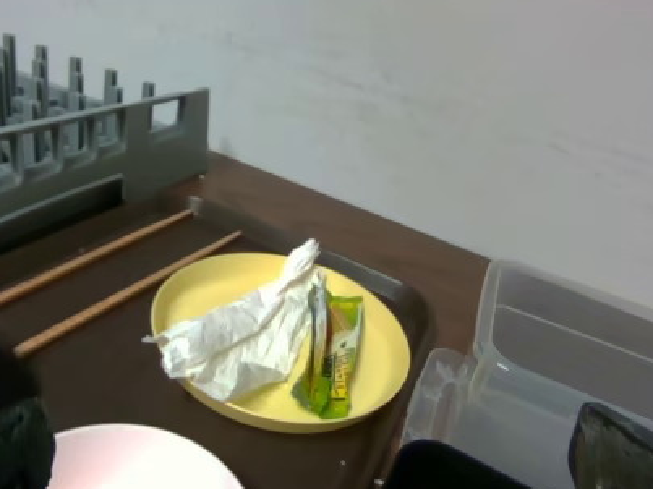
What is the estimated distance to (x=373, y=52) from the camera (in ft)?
1.928

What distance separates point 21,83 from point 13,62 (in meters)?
0.045

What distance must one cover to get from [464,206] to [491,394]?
36.5 centimetres

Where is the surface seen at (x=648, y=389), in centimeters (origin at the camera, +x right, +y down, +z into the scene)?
(21.8, 9.8, 36.0)

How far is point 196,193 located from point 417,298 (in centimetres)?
27.1

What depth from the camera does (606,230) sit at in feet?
1.824

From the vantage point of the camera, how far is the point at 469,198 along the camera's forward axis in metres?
0.600

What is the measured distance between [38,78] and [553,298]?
0.610m

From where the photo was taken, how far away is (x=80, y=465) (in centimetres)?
22.7

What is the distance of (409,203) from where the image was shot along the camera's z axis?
0.629 m

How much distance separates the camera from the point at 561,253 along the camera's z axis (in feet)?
1.904

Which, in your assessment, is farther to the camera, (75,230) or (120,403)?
(75,230)

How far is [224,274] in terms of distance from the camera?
0.425m

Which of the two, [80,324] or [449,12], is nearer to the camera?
[80,324]

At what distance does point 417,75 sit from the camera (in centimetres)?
57.8

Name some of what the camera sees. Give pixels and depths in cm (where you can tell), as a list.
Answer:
- clear tub (634, 373)
- plate (378, 352): 38.0 cm

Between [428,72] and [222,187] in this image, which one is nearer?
[428,72]

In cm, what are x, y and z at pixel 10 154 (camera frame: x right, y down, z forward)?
(-23.5, -6.7, 38.0)
